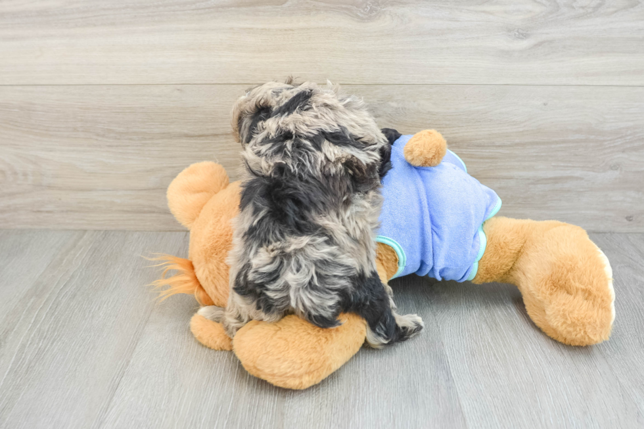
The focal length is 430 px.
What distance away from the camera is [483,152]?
93cm

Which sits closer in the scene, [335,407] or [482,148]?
[335,407]

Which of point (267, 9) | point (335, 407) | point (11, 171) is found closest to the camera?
point (335, 407)

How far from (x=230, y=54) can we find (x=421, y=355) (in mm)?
670

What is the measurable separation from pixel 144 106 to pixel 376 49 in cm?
50

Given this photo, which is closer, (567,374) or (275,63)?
(567,374)

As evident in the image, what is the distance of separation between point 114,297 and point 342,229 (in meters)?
0.54

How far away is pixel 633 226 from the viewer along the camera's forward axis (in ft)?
3.34

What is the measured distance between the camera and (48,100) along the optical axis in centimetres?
92

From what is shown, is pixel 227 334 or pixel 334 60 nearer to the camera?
pixel 227 334

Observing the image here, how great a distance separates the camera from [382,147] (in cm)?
65

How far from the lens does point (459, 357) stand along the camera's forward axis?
2.33 feet

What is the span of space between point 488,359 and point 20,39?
3.56ft

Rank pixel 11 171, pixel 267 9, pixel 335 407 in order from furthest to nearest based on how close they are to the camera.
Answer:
pixel 11 171, pixel 267 9, pixel 335 407

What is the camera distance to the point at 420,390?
0.65m

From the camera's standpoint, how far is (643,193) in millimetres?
976

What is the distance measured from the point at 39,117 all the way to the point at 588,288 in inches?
44.4

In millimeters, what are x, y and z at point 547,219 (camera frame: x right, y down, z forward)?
(530, 11, 1004)

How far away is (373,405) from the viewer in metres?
0.63

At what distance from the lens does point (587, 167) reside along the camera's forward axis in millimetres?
943

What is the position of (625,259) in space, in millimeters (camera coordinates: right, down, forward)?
(669, 100, 941)

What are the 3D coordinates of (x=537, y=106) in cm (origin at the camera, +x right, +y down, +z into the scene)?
(44, -22, 88)

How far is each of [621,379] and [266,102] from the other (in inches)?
27.6
